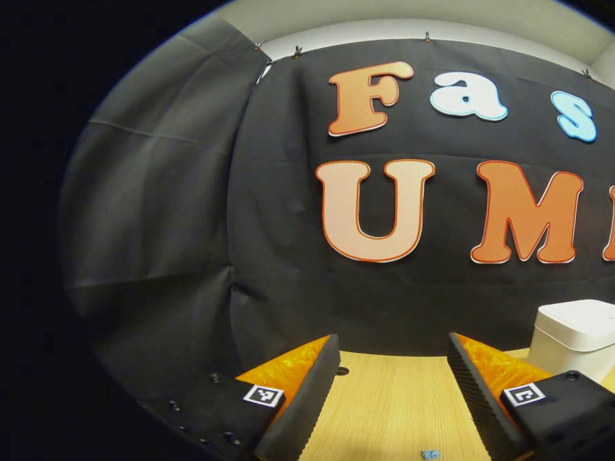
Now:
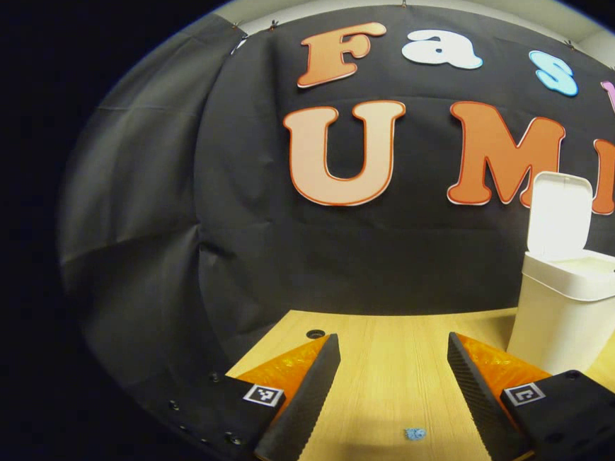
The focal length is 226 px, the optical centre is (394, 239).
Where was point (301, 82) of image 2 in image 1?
[332, 130]
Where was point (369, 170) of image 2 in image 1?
[399, 230]
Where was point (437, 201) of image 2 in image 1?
[461, 260]
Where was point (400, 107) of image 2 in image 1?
[430, 168]
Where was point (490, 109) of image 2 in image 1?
[513, 168]
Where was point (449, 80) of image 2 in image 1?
[475, 135]
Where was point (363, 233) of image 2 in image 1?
[391, 287]
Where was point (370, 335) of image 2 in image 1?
[391, 372]
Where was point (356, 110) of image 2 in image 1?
[387, 168]
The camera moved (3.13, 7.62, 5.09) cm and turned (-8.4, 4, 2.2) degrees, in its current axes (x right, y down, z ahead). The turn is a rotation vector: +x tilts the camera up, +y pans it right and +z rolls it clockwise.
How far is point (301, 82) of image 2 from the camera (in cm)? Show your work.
Same point in image 1: (332, 130)
Lens distortion: too large to triangulate
Estimated depth: about 47.2 cm
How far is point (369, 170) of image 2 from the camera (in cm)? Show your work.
Same point in image 1: (399, 230)
Lens distortion: too large to triangulate
Estimated depth: about 53.3 cm
